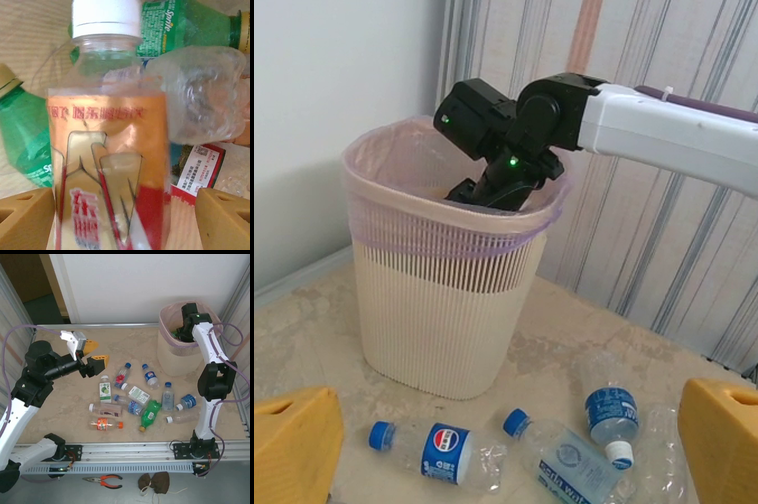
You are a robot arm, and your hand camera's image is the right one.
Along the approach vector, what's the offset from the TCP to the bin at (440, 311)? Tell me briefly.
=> 0.342 metres more.
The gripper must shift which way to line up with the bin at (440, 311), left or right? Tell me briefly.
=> Left, as far as I can tell.
